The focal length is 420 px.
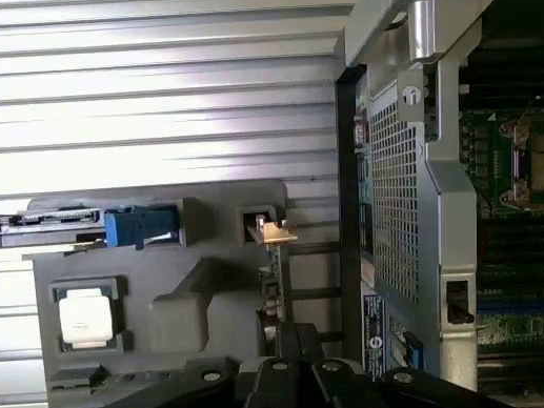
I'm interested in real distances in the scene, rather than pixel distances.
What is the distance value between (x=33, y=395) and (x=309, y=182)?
0.303 meters

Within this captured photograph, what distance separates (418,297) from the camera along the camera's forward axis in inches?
8.28

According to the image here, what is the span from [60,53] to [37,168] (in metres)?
0.098

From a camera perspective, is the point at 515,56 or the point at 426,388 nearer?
the point at 426,388

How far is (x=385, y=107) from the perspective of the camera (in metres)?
0.253

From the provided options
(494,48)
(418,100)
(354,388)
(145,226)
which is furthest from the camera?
(494,48)

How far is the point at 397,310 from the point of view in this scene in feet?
0.808

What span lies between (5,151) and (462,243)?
352 mm

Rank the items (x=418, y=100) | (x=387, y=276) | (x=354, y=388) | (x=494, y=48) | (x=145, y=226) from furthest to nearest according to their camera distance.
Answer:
1. (x=494, y=48)
2. (x=387, y=276)
3. (x=145, y=226)
4. (x=418, y=100)
5. (x=354, y=388)

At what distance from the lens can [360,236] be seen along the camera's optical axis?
0.330 meters

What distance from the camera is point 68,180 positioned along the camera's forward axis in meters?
0.343

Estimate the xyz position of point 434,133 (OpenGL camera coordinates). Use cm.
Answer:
(7.7, 3.4, -20.0)

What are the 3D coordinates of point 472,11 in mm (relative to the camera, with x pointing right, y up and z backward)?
(88, 85, -186)

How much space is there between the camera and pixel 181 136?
34.5 centimetres

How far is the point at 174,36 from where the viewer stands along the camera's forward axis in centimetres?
34.2

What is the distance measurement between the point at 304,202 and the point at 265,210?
0.055 metres

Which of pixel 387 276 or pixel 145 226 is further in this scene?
pixel 387 276

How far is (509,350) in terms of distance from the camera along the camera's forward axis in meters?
0.346

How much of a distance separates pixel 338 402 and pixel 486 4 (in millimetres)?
182

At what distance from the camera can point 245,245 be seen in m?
0.340

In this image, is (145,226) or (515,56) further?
(515,56)

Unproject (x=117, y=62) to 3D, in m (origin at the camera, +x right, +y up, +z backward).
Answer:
(-0.128, 0.117, -0.341)

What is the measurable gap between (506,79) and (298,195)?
0.190m
